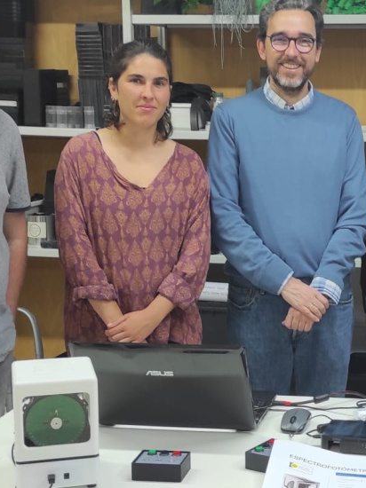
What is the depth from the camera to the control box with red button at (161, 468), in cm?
154.3
